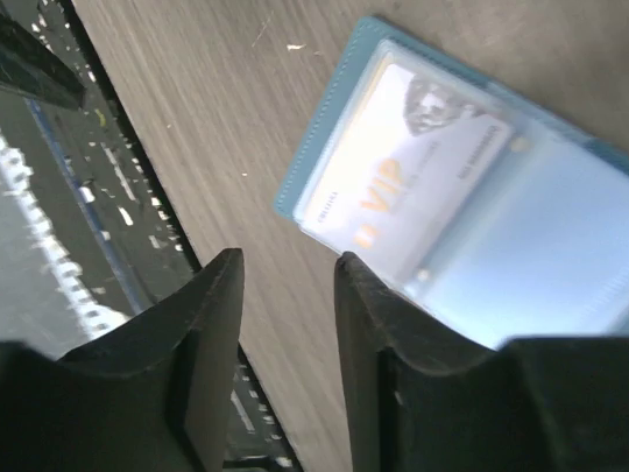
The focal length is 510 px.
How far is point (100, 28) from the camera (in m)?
0.28
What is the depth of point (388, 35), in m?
0.21
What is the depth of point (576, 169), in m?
0.18
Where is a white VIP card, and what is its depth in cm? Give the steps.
Pixel: (426, 134)
Opposite edges: (343, 130), (461, 203)
Apparent span = √((461 − 343)² + (203 − 130)²) = 139 px
Actual span ≈ 5.8 cm
Depth = focal length × actual span / apparent span = 510 × 5.8 / 139 = 21.3 cm
